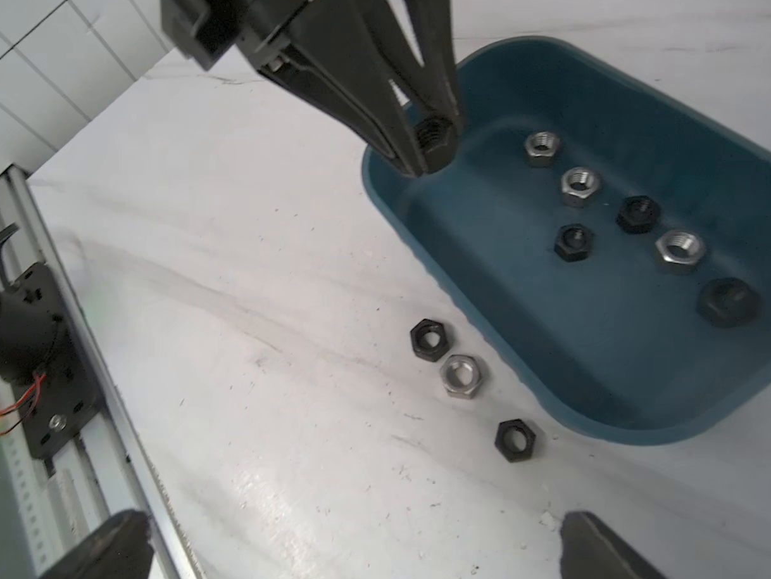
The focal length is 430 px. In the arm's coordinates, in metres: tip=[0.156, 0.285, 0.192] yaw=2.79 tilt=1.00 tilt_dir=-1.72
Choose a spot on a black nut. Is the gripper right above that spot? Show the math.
Black nut: pixel (428, 350)
Going straight down, the gripper lands at: (445, 542)
Error right in the picture ≈ 0.000 m
Error up in the picture ≈ 0.104 m
Picture right, in the arm's axes = (cos(yaw), sin(yaw)) = (cos(2.79), sin(2.79)) = (-0.939, 0.344)
Picture up, in the arm's axes = (-sin(yaw), cos(yaw)) = (-0.344, -0.939)
Move = error right × picture right + error up × picture up = 0.000 × (-0.939, 0.344) + 0.104 × (-0.344, -0.939) = (-0.036, -0.098) m
Goal = tip + move = (0.156, 0.285) + (-0.036, -0.098) = (0.120, 0.187) m
Distance to move = √((-0.036)² + (-0.098)²) = 0.104 m
Lined up (within 0.02 m)? 0.104 ≥ 0.02, so no
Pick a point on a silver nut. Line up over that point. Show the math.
Silver nut: pixel (681, 248)
Going straight down, the gripper lands at: (445, 542)
Error right in the picture ≈ 0.162 m
Error up in the picture ≈ 0.153 m
Picture right, in the arm's axes = (cos(yaw), sin(yaw)) = (cos(2.79), sin(2.79)) = (-0.939, 0.344)
Picture up, in the arm's axes = (-sin(yaw), cos(yaw)) = (-0.344, -0.939)
Move = error right × picture right + error up × picture up = 0.162 × (-0.939, 0.344) + 0.153 × (-0.344, -0.939) = (-0.205, -0.088) m
Goal = tip + move = (0.156, 0.285) + (-0.205, -0.088) = (-0.049, 0.197) m
Distance to move = √((-0.205)² + (-0.088)²) = 0.223 m
Lined up to begin with (within 0.02 m)? 0.223 ≥ 0.02, so no
